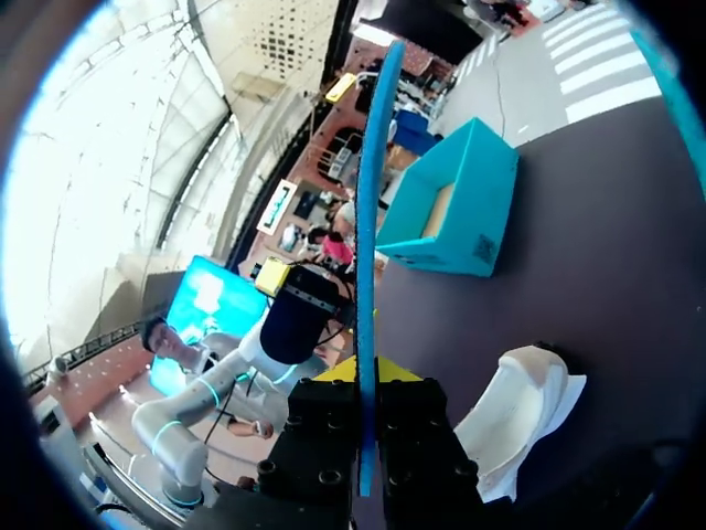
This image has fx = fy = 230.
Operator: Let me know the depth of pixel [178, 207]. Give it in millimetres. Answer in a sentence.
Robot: Pixel [178, 207] lies at roughly 4132 millimetres from the camera.
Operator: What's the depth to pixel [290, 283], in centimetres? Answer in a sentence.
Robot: From the lens, pixel [290, 283] is about 23.9 centimetres away.
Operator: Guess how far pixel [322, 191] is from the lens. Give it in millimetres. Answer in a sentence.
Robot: From the viewpoint of this photo, pixel [322, 191] is 6537 millimetres away.
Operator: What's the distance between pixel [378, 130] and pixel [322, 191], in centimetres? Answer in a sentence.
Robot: Pixel [378, 130] and pixel [322, 191] are 700.6 centimetres apart.
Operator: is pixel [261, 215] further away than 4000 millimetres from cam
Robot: yes
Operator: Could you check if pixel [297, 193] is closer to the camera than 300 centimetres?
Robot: no
